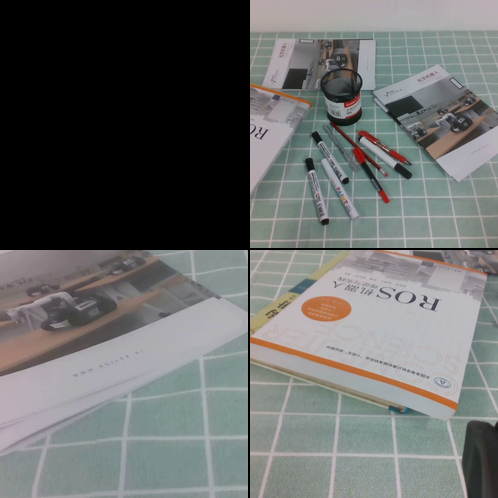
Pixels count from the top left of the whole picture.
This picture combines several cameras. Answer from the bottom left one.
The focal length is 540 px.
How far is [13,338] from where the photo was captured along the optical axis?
40.9 cm

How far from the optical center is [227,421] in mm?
318

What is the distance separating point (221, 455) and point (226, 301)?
16.3cm

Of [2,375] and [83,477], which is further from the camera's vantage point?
[2,375]

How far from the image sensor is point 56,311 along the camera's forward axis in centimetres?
43.5

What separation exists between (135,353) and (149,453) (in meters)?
0.095

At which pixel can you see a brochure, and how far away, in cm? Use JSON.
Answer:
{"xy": [56, 325], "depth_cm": 41.7}

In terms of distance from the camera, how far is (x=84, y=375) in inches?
14.35

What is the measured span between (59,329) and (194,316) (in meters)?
0.102

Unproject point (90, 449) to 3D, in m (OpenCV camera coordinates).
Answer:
(-0.019, 0.044, 0.315)

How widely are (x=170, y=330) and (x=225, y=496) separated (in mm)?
157

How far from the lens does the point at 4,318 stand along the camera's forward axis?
43.3 centimetres

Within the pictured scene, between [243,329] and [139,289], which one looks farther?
[139,289]

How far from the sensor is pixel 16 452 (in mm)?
321

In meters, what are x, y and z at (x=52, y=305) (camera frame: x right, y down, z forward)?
(-0.057, -0.054, 0.442)

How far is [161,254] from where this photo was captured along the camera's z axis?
1.644ft

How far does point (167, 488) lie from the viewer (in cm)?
28.4

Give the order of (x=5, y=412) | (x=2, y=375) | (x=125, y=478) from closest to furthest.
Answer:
1. (x=125, y=478)
2. (x=5, y=412)
3. (x=2, y=375)
